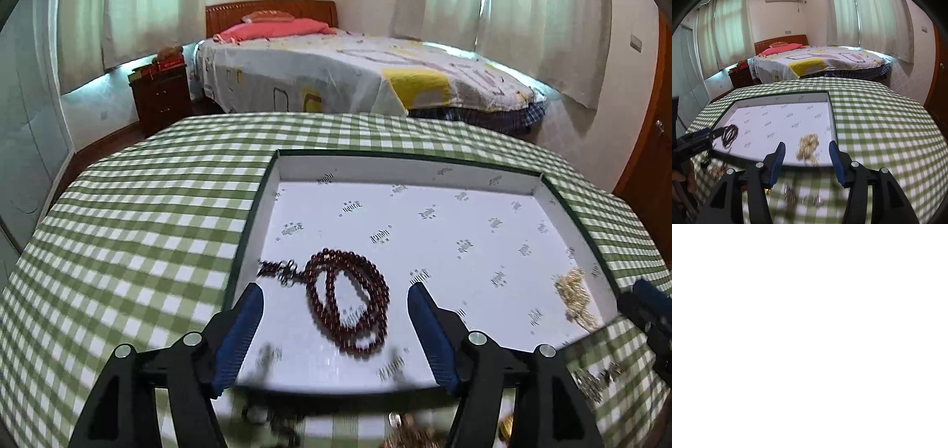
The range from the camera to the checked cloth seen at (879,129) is 20 centimetres.
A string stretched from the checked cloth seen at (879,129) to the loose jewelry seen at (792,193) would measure 22 centimetres.
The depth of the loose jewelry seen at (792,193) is 13 centimetres.
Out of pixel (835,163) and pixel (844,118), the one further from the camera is pixel (844,118).
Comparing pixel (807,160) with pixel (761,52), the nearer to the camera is pixel (807,160).
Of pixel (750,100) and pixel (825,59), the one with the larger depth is pixel (825,59).
